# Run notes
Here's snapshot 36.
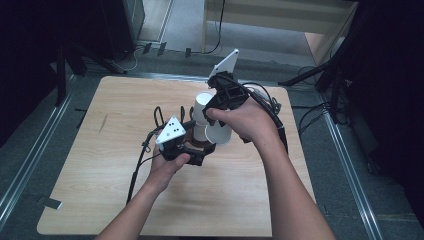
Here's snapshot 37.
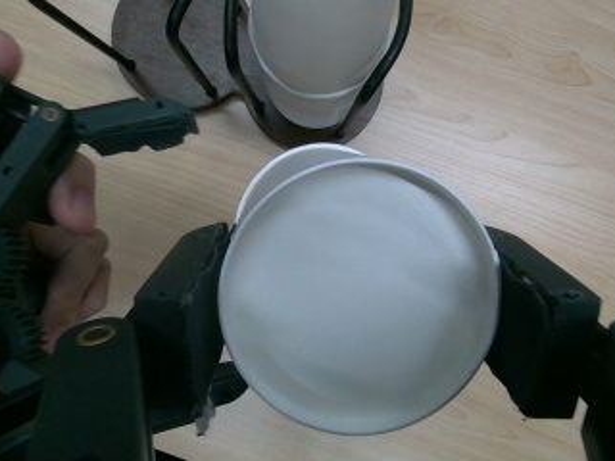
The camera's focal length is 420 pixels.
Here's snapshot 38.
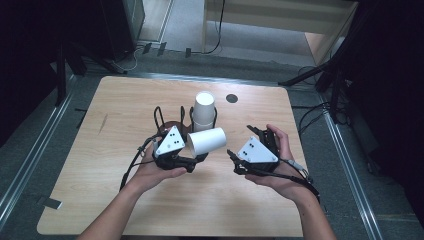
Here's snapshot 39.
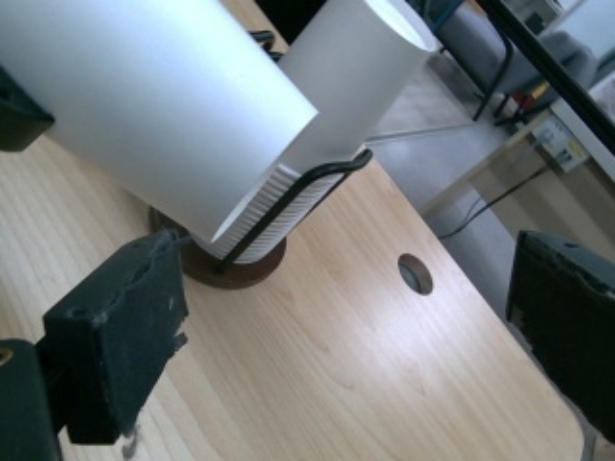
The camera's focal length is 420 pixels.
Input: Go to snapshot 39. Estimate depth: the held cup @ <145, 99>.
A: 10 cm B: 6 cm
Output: A
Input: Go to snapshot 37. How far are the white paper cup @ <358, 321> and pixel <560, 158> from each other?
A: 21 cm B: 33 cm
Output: B
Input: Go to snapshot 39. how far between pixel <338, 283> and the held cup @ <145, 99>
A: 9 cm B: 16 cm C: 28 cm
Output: C
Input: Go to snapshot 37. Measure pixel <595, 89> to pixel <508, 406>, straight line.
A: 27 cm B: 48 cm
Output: A
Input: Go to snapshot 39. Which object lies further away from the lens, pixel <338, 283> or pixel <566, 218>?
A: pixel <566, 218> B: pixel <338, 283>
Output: A
